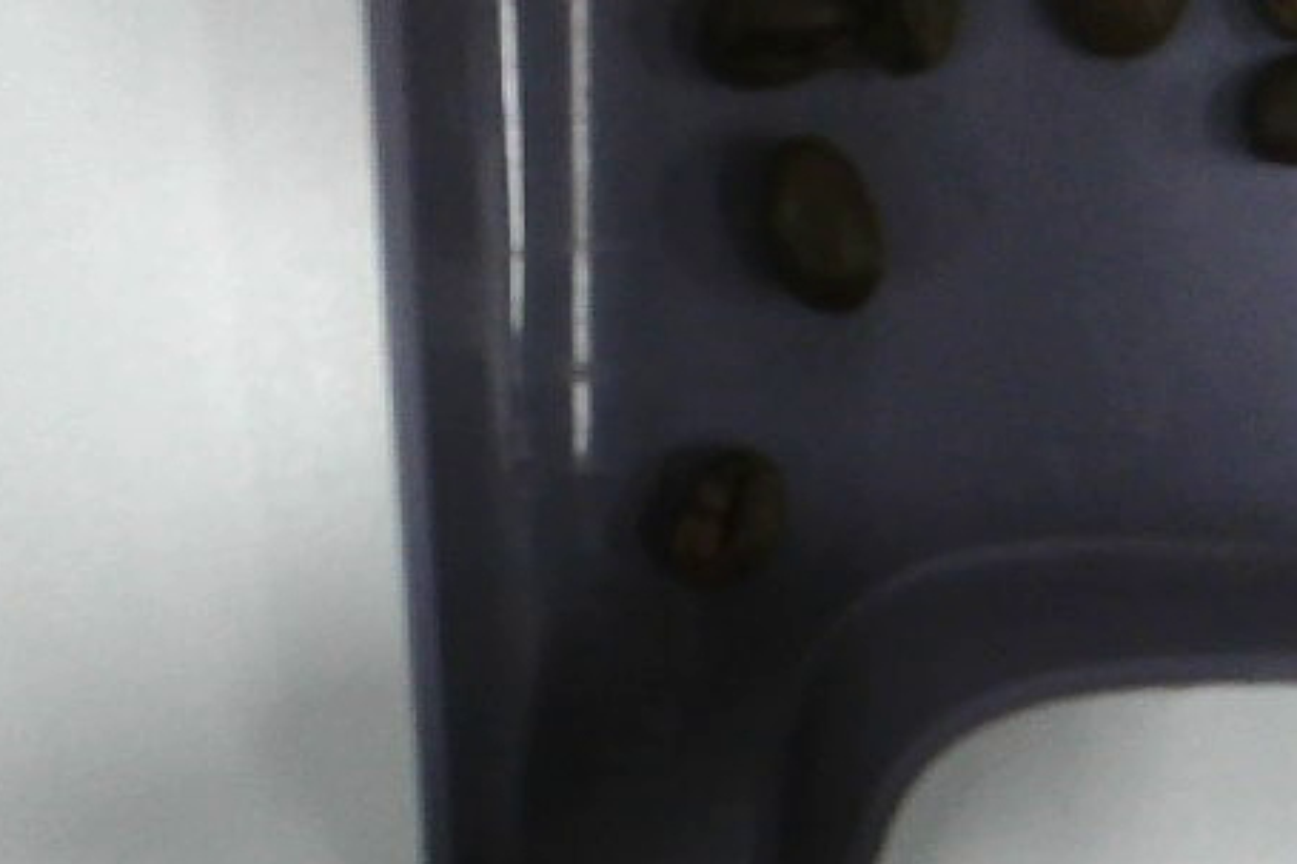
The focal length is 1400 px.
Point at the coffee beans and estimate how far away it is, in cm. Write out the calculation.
Pixel: (822, 223)
Edge pixels: (820, 141), (820, 306)
Size in pixels = 306 - 141 = 165 px
Physical size ≈ 1.1 cm
Distance from the camera = focal length × physical size / size in pixels = 1400 × 1.1 / 165 = 9.3 cm
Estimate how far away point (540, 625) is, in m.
0.11
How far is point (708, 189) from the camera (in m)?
0.10
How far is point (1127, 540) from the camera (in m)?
0.11
